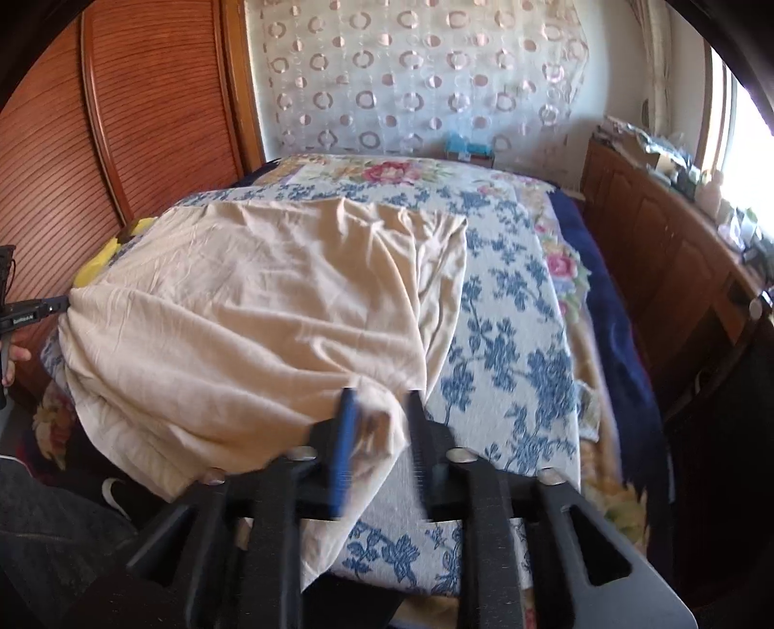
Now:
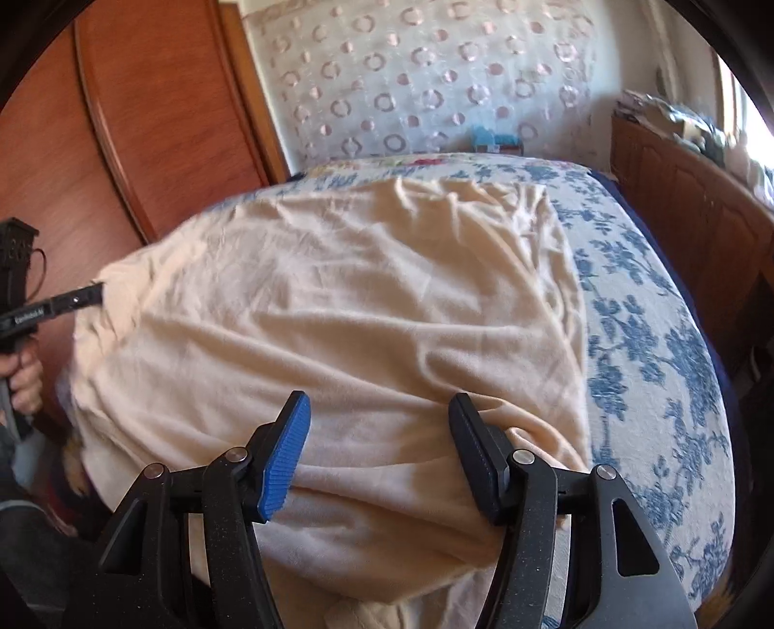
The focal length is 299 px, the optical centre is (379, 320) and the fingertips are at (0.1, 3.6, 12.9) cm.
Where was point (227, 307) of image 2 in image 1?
[196, 297]
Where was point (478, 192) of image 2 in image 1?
[400, 221]
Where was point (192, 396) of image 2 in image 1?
[168, 364]
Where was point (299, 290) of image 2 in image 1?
[249, 291]
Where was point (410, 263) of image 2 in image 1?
[329, 279]
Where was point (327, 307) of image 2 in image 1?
[267, 308]
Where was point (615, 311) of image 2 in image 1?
[486, 330]
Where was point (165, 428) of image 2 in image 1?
[147, 388]
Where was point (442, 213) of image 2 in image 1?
[363, 239]
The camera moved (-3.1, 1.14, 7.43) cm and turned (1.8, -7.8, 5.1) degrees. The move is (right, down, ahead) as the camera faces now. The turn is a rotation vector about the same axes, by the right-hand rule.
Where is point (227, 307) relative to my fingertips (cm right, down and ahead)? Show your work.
Same point in image 1: (196, 297)
Lens distortion: too large to triangulate
Depth by eye ~ 21.8 cm
Right of the camera ~ -12.2 cm
Down from the camera ~ -1.1 cm
From the fingertips = (right, down, depth) - fingertips = (-12.2, -1.1, 21.8) - (0.1, 3.6, 12.9) = (-12.3, -4.7, 8.9) cm
Is that point where the fingertips would close? no
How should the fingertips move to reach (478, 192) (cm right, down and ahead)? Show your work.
Same point in image 1: (400, 221)
Lens distortion: too large to triangulate
Depth by eye ~ 24.0 cm
Right of the camera ~ 8.9 cm
Down from the camera ~ -11.5 cm
From the fingertips = (right, down, depth) - fingertips = (8.9, -11.5, 24.0) - (0.1, 3.6, 12.9) = (8.8, -15.1, 11.1) cm
Is that point where the fingertips would close? no
